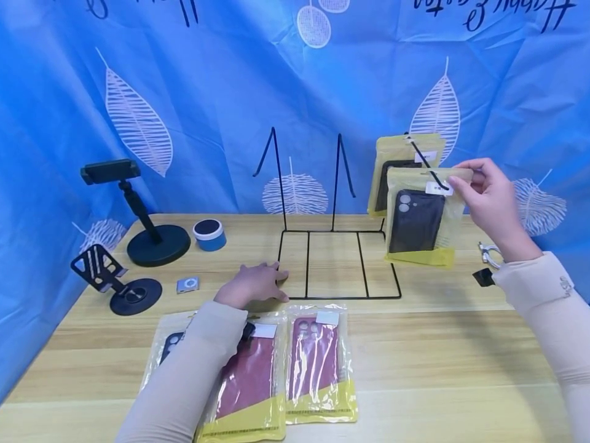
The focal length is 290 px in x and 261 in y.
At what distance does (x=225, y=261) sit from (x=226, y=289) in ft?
0.685

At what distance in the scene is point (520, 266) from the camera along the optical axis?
343 millimetres

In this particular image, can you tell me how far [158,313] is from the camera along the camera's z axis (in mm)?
564

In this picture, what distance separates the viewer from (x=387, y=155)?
1.674 ft

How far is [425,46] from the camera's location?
0.492m

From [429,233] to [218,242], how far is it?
1.502ft

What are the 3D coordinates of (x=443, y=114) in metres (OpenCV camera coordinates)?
(0.313, -0.252, 0.572)

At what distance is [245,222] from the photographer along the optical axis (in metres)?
0.763

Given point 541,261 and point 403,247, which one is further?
point 403,247

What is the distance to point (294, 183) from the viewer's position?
28.01 inches

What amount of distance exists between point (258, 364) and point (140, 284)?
0.303 meters

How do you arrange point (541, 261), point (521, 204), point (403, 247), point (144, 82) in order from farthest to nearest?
1. point (521, 204)
2. point (144, 82)
3. point (403, 247)
4. point (541, 261)

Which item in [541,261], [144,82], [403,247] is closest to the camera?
[541,261]

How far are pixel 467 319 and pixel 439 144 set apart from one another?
14.51 inches

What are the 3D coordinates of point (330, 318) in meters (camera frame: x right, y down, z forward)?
(0.065, 0.198, 0.520)

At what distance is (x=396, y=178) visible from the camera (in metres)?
0.432

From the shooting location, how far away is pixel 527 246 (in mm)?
337

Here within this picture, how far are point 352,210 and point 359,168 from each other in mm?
155

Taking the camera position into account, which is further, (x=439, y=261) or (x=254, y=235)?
(x=254, y=235)

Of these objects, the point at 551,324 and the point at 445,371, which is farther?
the point at 445,371

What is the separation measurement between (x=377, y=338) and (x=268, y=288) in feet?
0.705

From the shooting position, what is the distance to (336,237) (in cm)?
70.1

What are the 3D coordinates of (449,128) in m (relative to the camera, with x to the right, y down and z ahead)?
(0.336, -0.226, 0.589)
